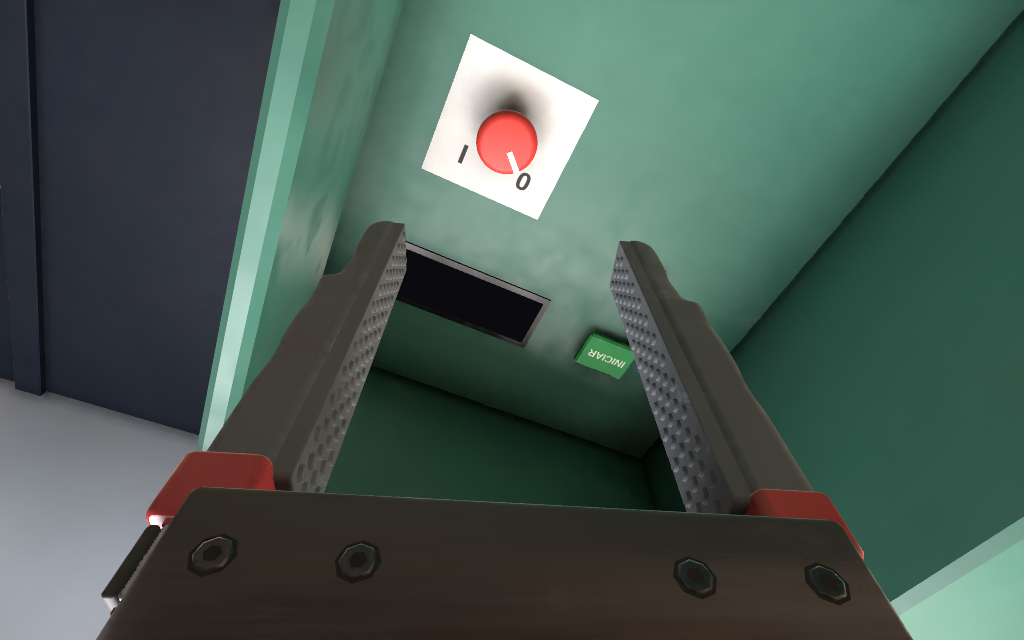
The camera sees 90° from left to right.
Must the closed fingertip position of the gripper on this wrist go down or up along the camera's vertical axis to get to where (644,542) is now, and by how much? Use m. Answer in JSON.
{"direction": "down", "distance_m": 0.047}

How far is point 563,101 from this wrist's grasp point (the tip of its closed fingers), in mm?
162

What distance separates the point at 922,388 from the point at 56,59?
131.9 centimetres

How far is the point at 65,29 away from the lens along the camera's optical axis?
35.31 inches

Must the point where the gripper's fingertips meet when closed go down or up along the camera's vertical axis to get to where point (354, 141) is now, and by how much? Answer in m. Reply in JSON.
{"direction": "up", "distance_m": 0.074}

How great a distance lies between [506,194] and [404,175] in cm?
6.3

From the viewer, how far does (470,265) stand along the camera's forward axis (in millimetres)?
344

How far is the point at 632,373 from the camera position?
1.292 ft

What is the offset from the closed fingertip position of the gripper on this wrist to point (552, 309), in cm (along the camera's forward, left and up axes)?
(19.6, -2.9, -1.4)

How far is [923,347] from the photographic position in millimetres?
254

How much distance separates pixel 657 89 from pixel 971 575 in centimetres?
26.7

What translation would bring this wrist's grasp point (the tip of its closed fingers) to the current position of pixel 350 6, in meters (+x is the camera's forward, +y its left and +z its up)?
(0.007, 0.055, 0.085)

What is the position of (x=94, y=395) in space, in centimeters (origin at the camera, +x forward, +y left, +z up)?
(134.5, 109.5, -19.8)

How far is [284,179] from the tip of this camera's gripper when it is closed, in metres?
0.09

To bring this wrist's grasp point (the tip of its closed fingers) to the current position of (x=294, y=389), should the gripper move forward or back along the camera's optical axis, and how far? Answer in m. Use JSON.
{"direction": "back", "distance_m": 0.076}

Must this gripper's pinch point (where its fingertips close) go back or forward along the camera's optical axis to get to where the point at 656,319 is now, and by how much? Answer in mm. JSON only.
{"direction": "back", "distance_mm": 43}

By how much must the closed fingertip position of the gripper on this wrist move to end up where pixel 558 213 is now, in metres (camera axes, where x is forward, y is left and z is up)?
(0.158, -0.030, 0.046)

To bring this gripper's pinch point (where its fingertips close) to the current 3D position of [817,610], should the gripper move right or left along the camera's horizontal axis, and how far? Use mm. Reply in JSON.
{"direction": "right", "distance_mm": 33}

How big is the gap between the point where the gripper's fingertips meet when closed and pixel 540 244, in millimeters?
173

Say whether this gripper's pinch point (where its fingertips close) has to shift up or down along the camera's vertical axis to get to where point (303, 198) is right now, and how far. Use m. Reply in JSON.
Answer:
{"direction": "up", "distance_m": 0.029}
